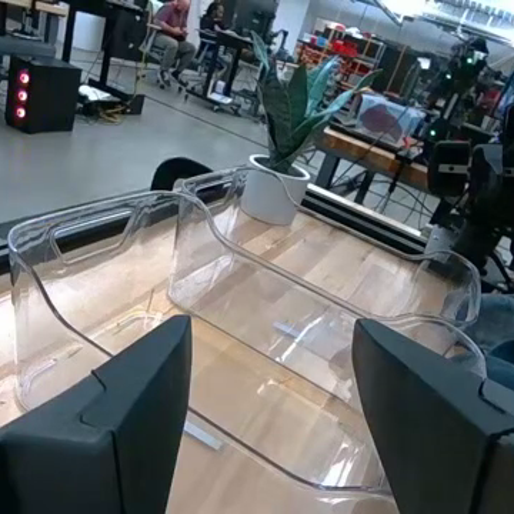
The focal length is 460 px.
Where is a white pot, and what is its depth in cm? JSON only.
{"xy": [273, 192], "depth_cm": 67.7}
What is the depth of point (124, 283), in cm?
43.5
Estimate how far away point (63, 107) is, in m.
3.739
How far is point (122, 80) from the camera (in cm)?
501.0
